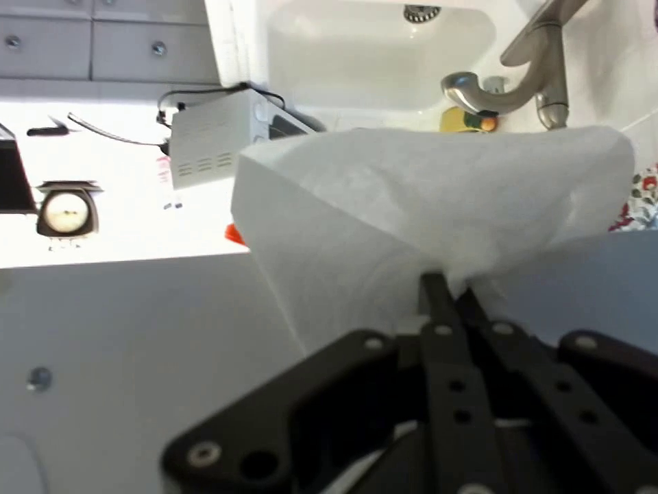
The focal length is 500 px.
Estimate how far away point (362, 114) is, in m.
1.306
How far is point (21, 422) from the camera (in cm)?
16.9
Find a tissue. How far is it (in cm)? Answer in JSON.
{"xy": [422, 206], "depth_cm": 16.8}
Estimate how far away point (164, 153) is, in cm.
149.3
